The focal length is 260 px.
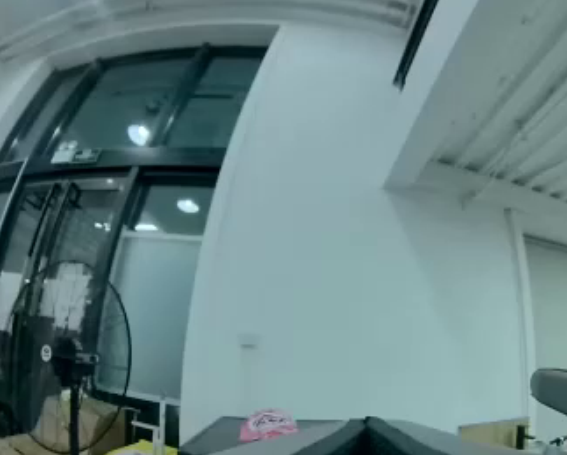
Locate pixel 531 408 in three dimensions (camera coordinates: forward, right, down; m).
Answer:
(1.026, 1.667, 1.206)

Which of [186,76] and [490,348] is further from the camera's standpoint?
[186,76]

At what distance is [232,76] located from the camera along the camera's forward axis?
302.8 centimetres

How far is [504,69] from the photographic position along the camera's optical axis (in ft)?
3.53

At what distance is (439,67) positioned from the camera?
3.363 ft

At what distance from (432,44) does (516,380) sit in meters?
2.18

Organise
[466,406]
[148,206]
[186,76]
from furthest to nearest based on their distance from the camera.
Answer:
1. [186,76]
2. [148,206]
3. [466,406]

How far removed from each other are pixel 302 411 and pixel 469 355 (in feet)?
3.72

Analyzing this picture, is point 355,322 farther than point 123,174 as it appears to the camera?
No

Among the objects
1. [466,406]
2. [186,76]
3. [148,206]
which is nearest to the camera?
[466,406]

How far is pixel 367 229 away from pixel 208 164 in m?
1.41

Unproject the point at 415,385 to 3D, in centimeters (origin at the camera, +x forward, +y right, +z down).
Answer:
(124.5, 75.0, 92.7)

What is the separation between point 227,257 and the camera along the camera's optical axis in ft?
5.50

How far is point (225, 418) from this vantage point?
3.370 ft

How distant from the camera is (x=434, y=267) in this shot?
155.8 centimetres

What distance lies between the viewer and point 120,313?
6.272 ft

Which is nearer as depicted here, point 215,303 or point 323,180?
point 215,303

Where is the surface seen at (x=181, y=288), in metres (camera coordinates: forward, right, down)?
(1.952, -0.761, 0.426)

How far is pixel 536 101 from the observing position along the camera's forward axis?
1.13 meters

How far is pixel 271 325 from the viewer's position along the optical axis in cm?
147.6

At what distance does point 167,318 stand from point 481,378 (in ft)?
7.36

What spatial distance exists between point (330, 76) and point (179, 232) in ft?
6.22

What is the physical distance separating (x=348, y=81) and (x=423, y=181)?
4.103 feet
